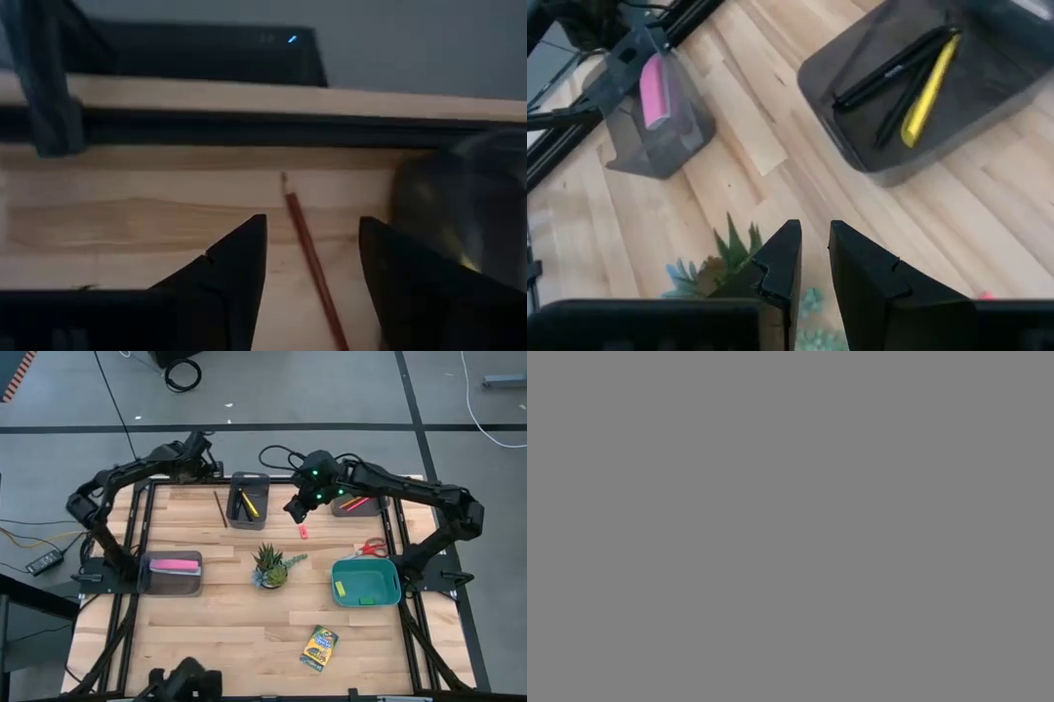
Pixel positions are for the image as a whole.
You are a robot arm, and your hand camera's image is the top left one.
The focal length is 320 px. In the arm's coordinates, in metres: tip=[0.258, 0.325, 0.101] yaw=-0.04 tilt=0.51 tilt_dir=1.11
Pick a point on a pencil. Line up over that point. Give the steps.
Pencil: at (305, 245)
Where the gripper would land: (268, 223)
Offset right in the image ≈ 0.027 m
Offset up in the image ≈ -0.015 m
Image right, in the arm's axes = (cos(yaw), sin(yaw)) = (cos(-0.04), sin(-0.04)) = (0.999, -0.040)
Image up, in the arm's axes = (-sin(yaw), cos(yaw)) = (0.040, 0.999)
Move = offset right * image right + offset up * image up = 0.027 * (0.999, -0.040) + (-0.015) * (0.040, 0.999) = (0.026, -0.016) m
Goal = tip + move = (0.258, 0.325) + (0.026, -0.016) = (0.284, 0.309) m
Length of the move = sqrt(0.026^2 + (-0.016)^2) = 0.031 m
Lined up before moving (within 0.02 m)? 0.031 >= 0.02, so no
